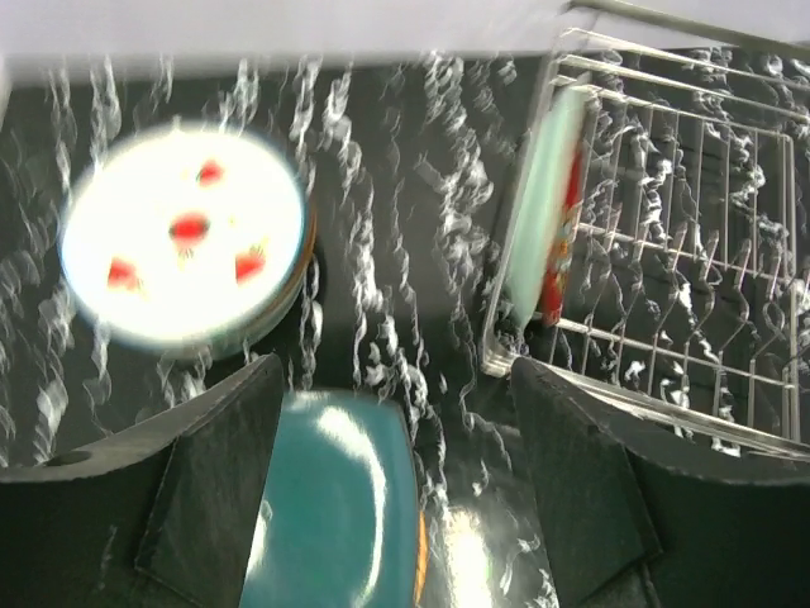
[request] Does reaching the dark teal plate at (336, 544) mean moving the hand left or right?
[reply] Left.
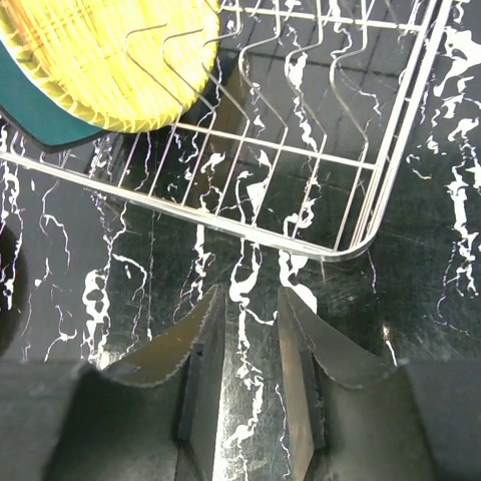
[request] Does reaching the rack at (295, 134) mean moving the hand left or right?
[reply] Right.
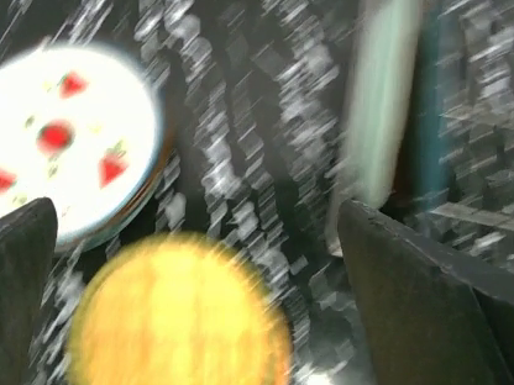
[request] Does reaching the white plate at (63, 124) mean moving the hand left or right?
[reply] Left.
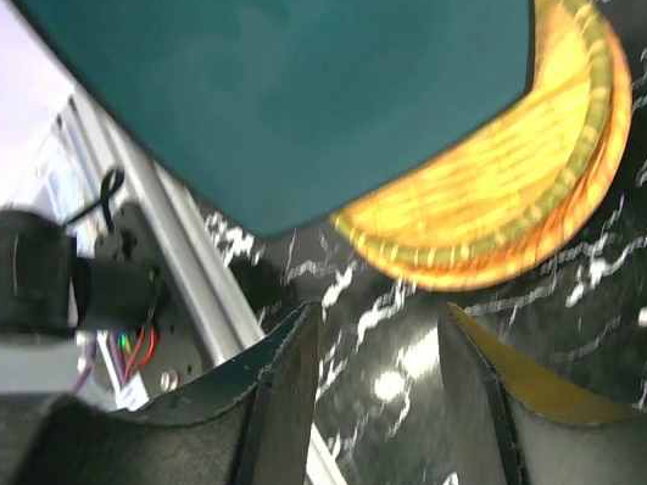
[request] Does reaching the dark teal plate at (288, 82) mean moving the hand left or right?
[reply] Left.
